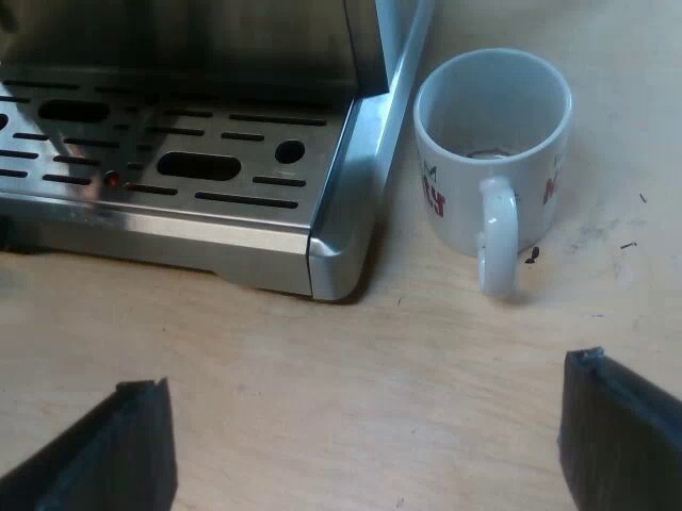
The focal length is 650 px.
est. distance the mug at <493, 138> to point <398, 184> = 7.1 centimetres
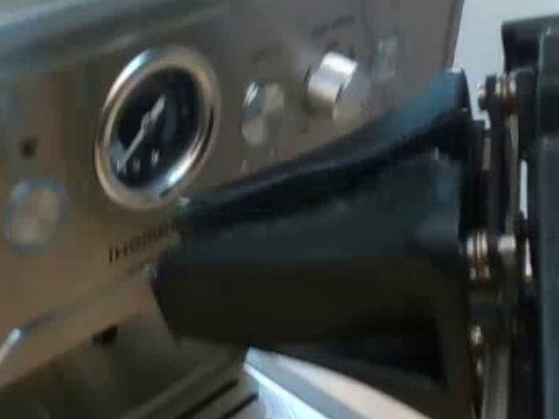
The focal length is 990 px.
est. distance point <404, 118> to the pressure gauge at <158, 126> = 8.6 centimetres
